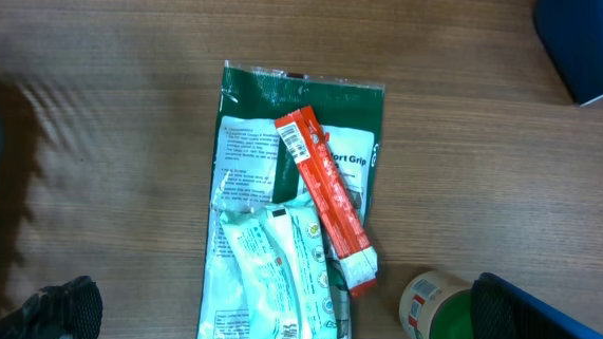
From where this photo was taken, how far away is the point at (135, 159)?
Answer:
Depth: 28.6 cm.
The point at (417, 330) and the point at (520, 100): distance?
Answer:
I'd say 22.8 cm.
Could you figure out which of the point at (520, 100) and the point at (283, 124) is farther away?
Answer:
The point at (520, 100) is further.
which one closer to camera, the point at (417, 330) or the point at (353, 86)?
Answer:
The point at (417, 330) is closest.
Now find how far the point at (433, 137) is from the point at (326, 10).
Answer:
About 15.0 cm, straight-line.
Checking: how far is the point at (326, 10) from my camera right now?
Answer:
The point at (326, 10) sits about 30.9 cm away.
Please determine how far apart the point at (353, 86) and the point at (135, 159) are.
Answer:
They're about 19.6 cm apart.
